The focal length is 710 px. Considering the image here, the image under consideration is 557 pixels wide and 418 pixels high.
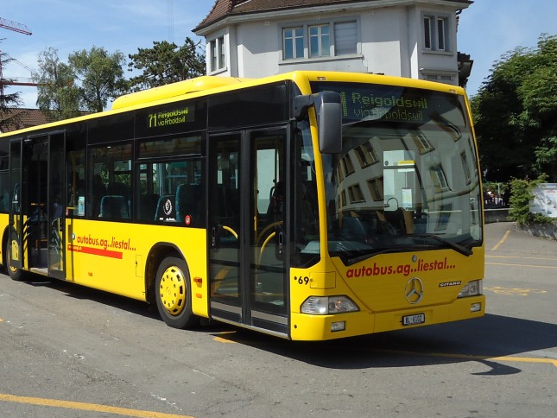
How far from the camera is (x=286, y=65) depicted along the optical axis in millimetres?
33245

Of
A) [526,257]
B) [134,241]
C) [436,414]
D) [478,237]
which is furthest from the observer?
[526,257]

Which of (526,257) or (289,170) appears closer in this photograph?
(289,170)

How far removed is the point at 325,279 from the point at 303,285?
0.25 meters

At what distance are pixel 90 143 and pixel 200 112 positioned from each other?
327 cm

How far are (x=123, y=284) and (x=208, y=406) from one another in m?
4.74

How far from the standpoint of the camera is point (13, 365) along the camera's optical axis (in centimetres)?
746

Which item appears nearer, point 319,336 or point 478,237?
point 319,336

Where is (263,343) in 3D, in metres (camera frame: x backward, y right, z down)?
(-8.98, -0.19, 1.68)

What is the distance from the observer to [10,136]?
47.3ft

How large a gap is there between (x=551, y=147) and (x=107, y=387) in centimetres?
3525

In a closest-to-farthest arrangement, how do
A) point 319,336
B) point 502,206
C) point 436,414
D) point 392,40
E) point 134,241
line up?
point 436,414, point 319,336, point 134,241, point 392,40, point 502,206

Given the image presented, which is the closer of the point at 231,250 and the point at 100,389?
the point at 100,389

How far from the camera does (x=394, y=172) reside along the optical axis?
313 inches

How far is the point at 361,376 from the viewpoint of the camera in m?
7.39

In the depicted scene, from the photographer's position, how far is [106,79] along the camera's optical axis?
53827mm

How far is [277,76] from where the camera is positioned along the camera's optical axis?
7745 mm

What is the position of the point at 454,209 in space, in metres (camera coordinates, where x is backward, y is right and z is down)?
(-8.47, 2.00, 0.00)

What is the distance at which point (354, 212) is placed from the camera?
24.9 feet

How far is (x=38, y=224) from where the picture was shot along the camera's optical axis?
1344 centimetres

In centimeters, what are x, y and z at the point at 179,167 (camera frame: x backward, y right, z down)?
(-935, -132, -54)

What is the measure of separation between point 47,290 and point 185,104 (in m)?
6.06

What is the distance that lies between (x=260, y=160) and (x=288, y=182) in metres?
0.66
